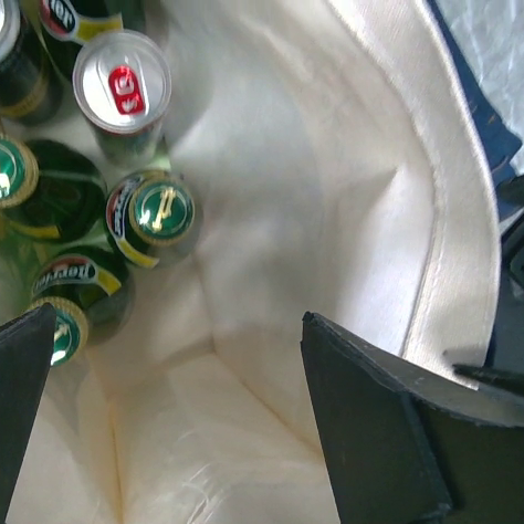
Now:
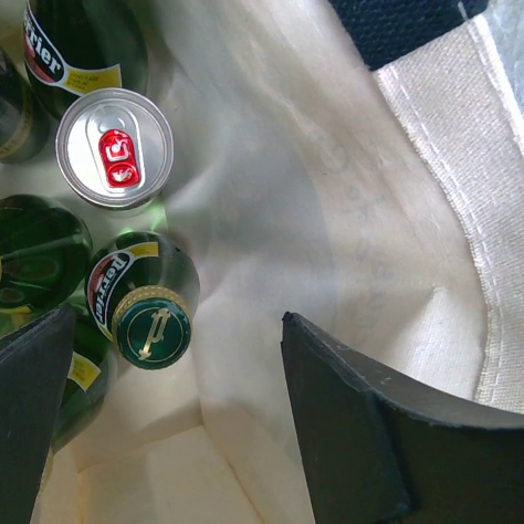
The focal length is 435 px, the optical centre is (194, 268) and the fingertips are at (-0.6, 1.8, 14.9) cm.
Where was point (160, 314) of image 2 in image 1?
[167, 194]
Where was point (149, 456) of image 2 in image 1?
[171, 377]
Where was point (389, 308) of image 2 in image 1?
[363, 195]
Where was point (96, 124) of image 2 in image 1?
[105, 62]
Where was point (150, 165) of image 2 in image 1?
[153, 96]
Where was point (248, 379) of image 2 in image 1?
[252, 298]
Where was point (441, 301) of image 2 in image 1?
[402, 175]
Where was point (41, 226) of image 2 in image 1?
[64, 159]
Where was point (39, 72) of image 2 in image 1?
[54, 27]
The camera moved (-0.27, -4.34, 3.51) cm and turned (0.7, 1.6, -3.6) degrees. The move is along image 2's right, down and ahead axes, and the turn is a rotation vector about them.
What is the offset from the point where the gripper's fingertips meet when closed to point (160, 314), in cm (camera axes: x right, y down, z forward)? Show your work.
In image 1: (167, 194)
Lens distortion: small
Corrected for the turn = (167, 194) rotated by (-0.7, -1.6, 3.6) degrees = (159, 197)
Shift in y = 197 - 314 = -117 px
Pixels from centre = 197 - 268 = -71 px
Depth = (focal length × move down - pixels from centre × move ahead) / shift = (435 × (-4.34) - (-71) × 3.51) / (-117) = (-1887.9 - (-249.21)) / (-117) = -1638.69 / (-117) = 14.0 cm
Right of the camera = (x - centre x) × depth / focal length = (160 - 194) × 14.0 / 435 = -1.1 cm
Down from the camera = (y - centre y) × depth / focal length = (314 - 268) × 14.0 / 435 = 1.5 cm
Offset = (right, down, depth) - fingertips = (-1.1, 1.5, 14.0) - (-0.6, 1.8, 14.9) = (-0.5, -0.3, -0.9) cm
If I closed now, would that point be between the fingertips? yes
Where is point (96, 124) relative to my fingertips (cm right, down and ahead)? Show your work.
In image 1: (105, 62)
Lens distortion: small
Corrected for the turn = (105, 62) rotated by (-0.7, -1.6, 3.6) degrees = (106, 62)
Shift in y = 62 - 124 = -62 px
Pixels from centre = 62 - 268 = -206 px
Depth = (focal length × move down - pixels from centre × move ahead) / shift = (435 × (-4.34) - (-206) × 3.51) / (-62) = (-1887.9 - (-723.06)) / (-62) = -1164.84 / (-62) = 18.8 cm
Right of the camera = (x - centre x) × depth / focal length = (96 - 194) × 18.8 / 435 = -4.2 cm
Down from the camera = (y - centre y) × depth / focal length = (124 - 268) × 18.8 / 435 = -6.2 cm
Offset = (right, down, depth) - fingertips = (-4.2, -6.2, 18.8) - (-0.6, 1.8, 14.9) = (-3.6, -8.0, 3.9) cm
If I closed now, would that point be between the fingertips? no
